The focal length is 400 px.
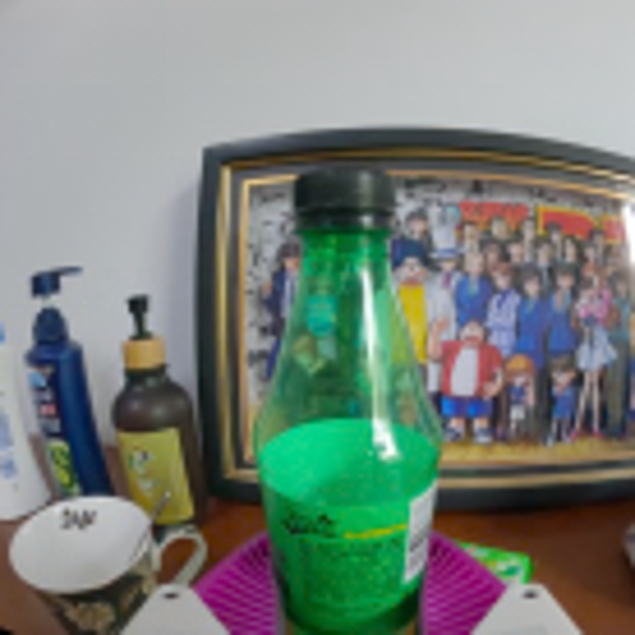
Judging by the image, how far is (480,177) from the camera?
1.126ft

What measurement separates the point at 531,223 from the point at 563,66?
0.798 feet

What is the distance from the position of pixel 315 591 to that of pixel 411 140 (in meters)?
0.348

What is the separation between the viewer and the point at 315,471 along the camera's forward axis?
0.291 ft

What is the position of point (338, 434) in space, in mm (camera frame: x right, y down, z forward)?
(5, 27, 90)

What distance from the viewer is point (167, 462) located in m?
0.299

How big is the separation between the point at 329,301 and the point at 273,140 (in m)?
0.311

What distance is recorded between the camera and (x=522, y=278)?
0.331 metres

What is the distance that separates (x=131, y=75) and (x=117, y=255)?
0.887ft

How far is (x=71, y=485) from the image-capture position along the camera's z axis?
12.11 inches

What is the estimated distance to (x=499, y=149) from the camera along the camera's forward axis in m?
0.320

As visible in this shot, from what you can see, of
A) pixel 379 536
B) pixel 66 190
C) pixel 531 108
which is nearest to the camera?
pixel 379 536

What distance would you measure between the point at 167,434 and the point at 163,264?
0.233 meters

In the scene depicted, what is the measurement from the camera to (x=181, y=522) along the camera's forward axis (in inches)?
12.09

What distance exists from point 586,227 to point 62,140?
70.0 centimetres

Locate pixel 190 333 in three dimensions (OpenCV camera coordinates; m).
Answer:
(-0.149, 0.015, 0.459)

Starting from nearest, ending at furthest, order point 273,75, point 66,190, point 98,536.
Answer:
point 98,536, point 273,75, point 66,190

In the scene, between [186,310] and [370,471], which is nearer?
[370,471]

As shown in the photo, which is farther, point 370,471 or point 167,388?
point 167,388

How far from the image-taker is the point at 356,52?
1.284ft

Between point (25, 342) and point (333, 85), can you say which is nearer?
point (333, 85)

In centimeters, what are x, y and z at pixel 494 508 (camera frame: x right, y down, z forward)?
(16.4, 17.4, 31.8)

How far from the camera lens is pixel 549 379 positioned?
0.318 metres
